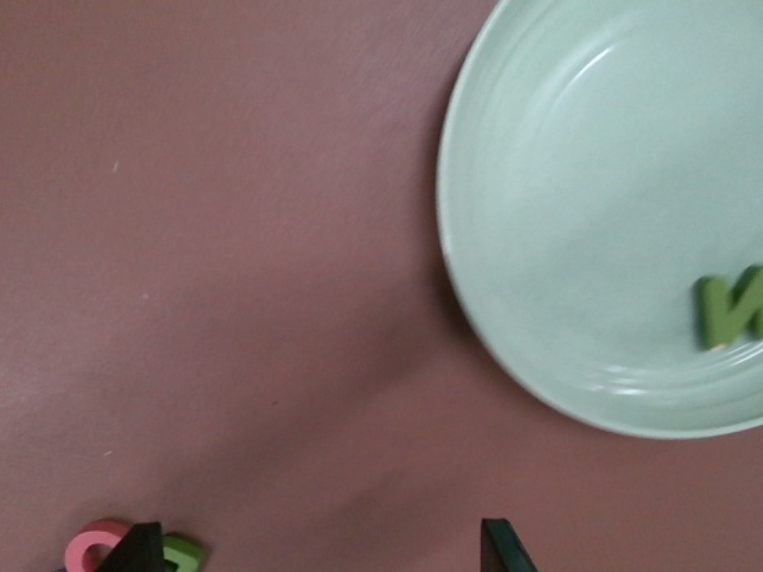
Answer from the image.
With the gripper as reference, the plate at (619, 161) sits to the right.
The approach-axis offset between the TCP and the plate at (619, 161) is 2.4 in.
